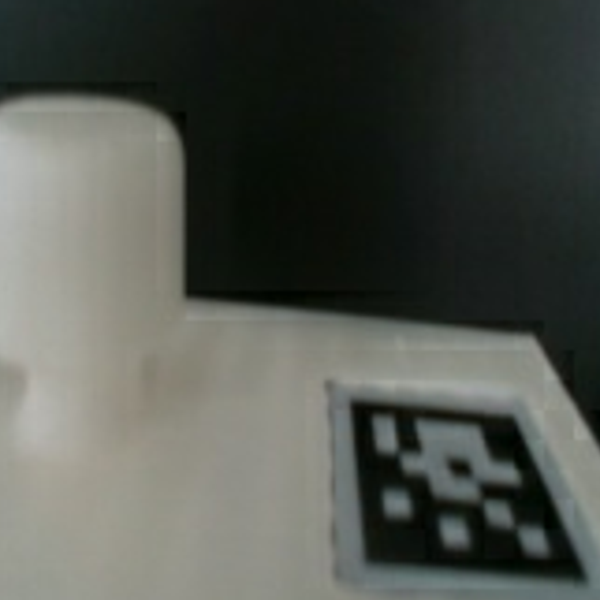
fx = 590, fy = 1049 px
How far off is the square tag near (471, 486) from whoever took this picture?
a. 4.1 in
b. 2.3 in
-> b. 2.3 in
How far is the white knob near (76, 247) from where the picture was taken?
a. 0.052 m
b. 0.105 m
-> a. 0.052 m
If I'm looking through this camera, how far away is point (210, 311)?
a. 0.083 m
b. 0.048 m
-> a. 0.083 m
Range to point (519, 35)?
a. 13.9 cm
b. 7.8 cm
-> b. 7.8 cm
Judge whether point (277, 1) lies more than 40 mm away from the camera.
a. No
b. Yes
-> b. Yes
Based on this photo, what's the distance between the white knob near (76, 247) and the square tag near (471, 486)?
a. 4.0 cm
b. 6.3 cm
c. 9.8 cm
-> a. 4.0 cm
